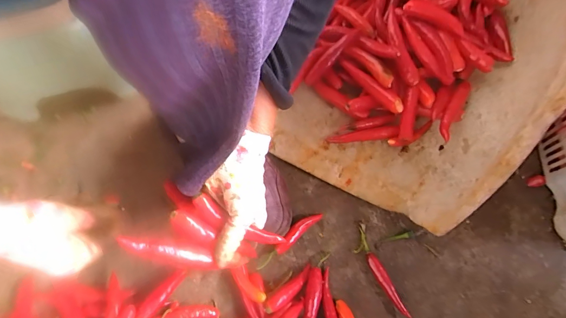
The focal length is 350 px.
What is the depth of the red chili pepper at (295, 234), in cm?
47.1
